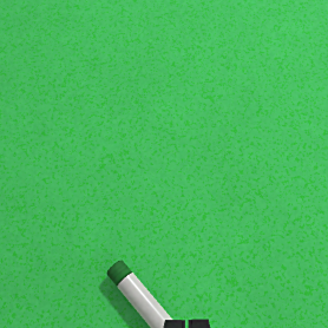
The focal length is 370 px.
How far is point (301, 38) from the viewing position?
321 millimetres

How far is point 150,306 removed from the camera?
229 mm

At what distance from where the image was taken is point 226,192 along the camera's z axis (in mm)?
269

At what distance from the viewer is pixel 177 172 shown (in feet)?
0.908

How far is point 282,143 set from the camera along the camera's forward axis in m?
0.283
